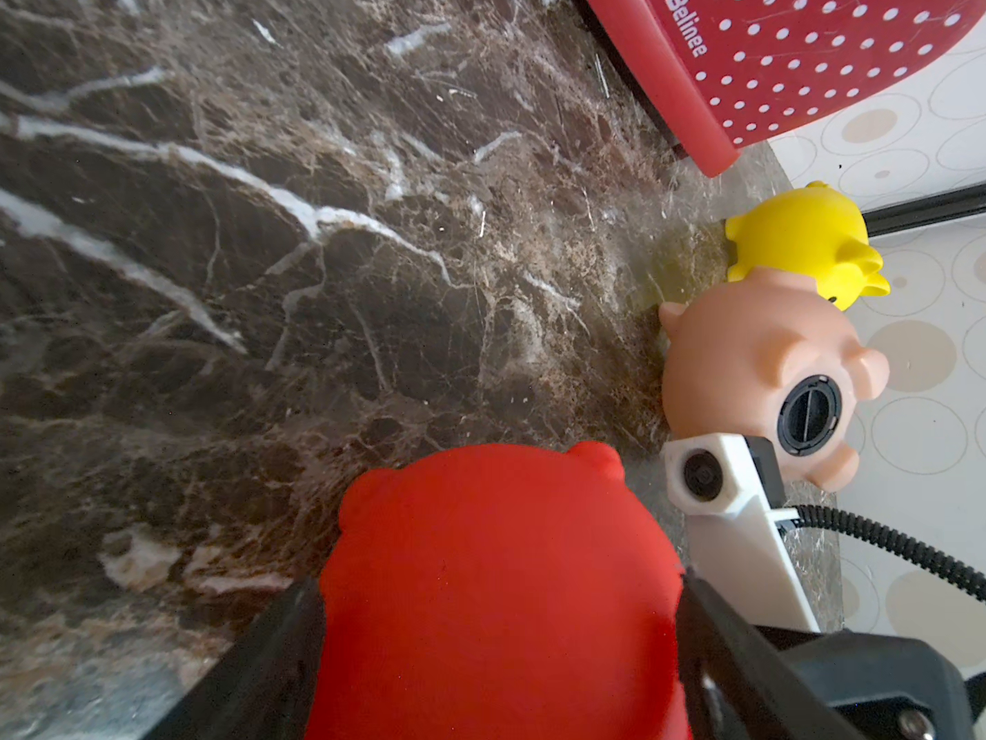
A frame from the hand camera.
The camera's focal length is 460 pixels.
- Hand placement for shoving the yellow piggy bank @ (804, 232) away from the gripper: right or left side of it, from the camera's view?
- left
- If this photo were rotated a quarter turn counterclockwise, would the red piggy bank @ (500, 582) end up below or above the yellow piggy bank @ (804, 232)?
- below
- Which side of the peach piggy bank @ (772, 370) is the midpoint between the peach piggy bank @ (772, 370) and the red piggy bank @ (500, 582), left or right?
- left
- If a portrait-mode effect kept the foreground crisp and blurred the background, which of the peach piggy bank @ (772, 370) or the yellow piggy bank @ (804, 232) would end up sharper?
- the peach piggy bank
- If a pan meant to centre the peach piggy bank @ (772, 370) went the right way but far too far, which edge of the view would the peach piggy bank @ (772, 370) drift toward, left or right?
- left
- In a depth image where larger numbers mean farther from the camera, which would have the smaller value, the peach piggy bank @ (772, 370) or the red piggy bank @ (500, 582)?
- the red piggy bank
